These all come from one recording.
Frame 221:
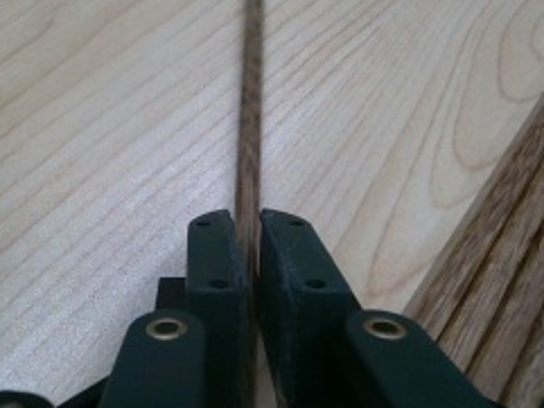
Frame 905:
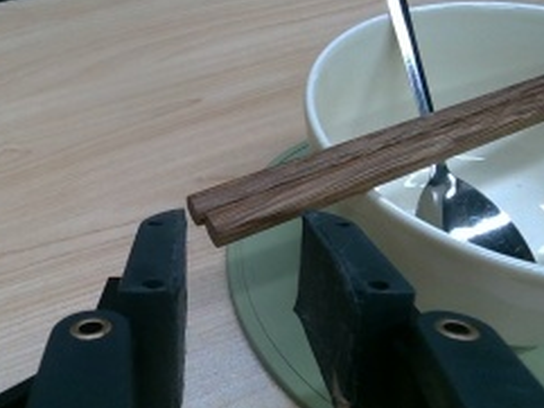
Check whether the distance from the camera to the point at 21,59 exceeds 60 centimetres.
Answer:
No
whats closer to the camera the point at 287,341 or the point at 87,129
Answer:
The point at 287,341
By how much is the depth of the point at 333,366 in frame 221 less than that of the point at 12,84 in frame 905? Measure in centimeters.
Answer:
18.9 centimetres
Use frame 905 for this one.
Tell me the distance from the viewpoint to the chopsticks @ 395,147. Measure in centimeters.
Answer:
About 10.3 centimetres
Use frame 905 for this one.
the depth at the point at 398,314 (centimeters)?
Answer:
About 7.6 centimetres
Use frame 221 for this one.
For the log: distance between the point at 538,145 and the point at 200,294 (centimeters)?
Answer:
About 10.9 centimetres
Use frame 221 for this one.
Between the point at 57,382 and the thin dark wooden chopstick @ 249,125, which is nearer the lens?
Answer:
The point at 57,382
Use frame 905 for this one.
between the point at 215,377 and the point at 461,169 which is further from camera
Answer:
The point at 461,169
